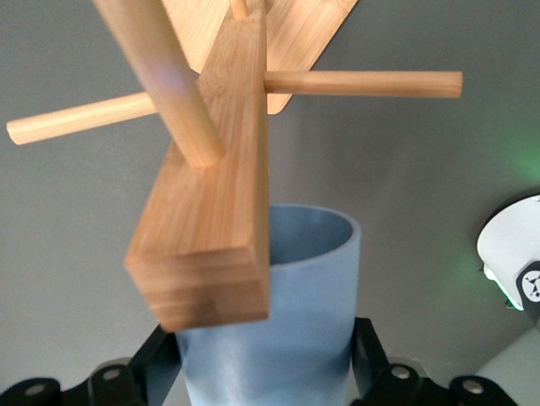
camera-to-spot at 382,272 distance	57.4 cm
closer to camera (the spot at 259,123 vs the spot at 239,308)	the spot at 239,308
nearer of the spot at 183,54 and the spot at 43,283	the spot at 183,54
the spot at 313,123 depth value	41.5 cm
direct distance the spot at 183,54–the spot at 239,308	5.2 cm
